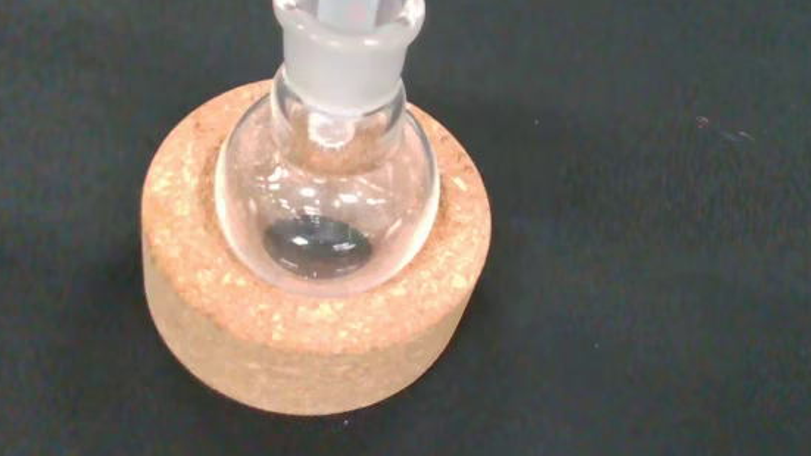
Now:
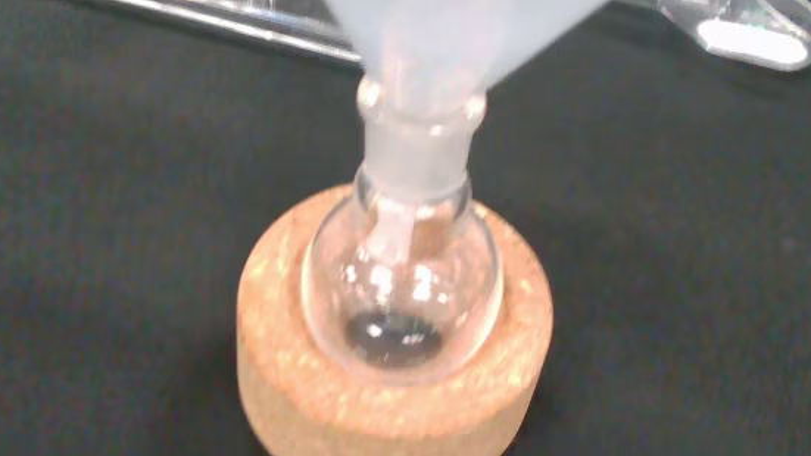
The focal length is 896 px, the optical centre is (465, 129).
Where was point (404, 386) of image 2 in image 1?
[341, 297]
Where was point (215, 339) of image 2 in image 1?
[113, 257]
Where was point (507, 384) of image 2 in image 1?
[451, 287]
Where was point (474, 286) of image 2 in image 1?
[409, 190]
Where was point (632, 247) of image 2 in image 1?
[553, 133]
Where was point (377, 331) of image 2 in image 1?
[303, 241]
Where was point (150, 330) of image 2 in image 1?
[35, 252]
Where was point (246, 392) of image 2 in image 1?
[160, 312]
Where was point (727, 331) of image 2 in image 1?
[652, 212]
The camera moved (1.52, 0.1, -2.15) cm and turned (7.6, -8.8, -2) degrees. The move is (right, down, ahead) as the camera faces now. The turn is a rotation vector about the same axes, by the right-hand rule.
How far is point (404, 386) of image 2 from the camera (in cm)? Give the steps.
In image 1: (341, 297)
Lens distortion: small
Corrected for the turn = (341, 297) rotated by (-7.6, 8.8, 2) degrees = (470, 420)
Shift in x = 470 - 404 = 66 px
Pixels from centre = 470 - 465 = 5 px
Depth = (focal length * move right - pixels from centre * move ahead) / shift = (896 * 1.52 - 5 * (-2.15)) / 66 = (1361.92 - (-10.75)) / 66 = 1372.67 / 66 = 20.8 cm
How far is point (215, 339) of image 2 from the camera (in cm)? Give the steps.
In image 1: (113, 257)
Lens distortion: small
Corrected for the turn = (113, 257) rotated by (-7.6, 8.8, 2) degrees = (251, 362)
Shift in x = 251 - 215 = 36 px
Pixels from centre = 251 - 465 = -214 px
Depth = (focal length * move right - pixels from centre * move ahead) / shift = (896 * 1.52 - (-214) * (-2.15)) / 36 = (1361.92 - 460.1) / 36 = 901.82 / 36 = 25.1 cm
